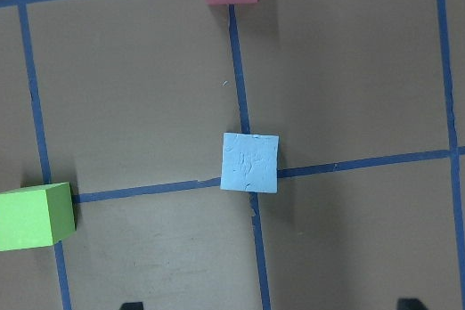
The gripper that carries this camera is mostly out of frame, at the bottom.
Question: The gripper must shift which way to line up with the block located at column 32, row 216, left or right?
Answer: left

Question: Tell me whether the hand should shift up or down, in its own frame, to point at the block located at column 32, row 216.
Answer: down

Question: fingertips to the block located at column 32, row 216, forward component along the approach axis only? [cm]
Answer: 26.9

